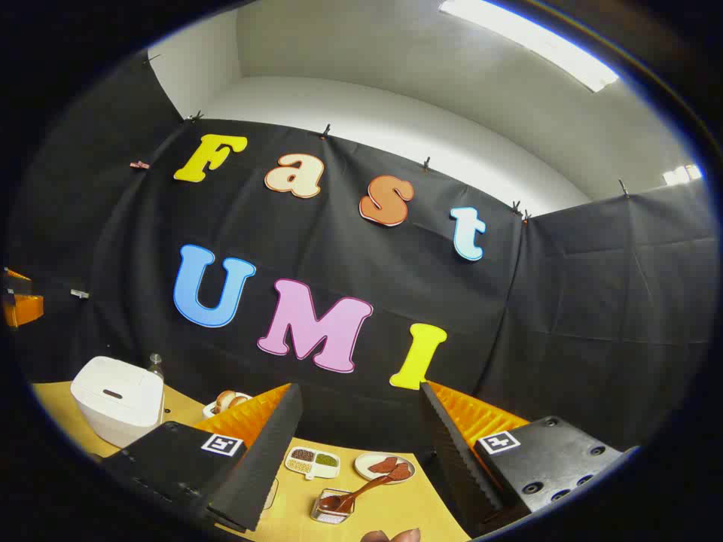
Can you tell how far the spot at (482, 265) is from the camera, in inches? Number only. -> 38.8
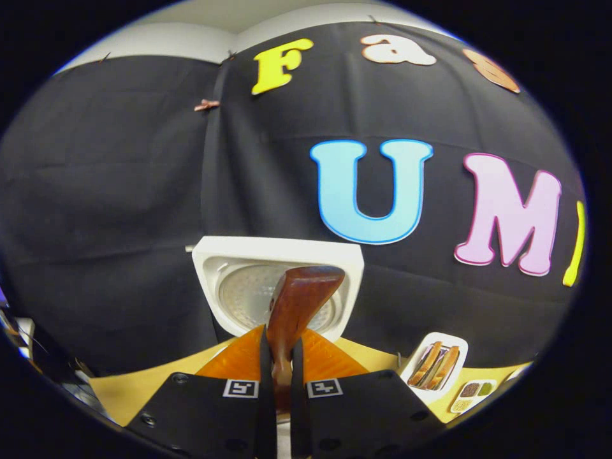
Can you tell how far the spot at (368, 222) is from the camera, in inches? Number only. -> 20.7
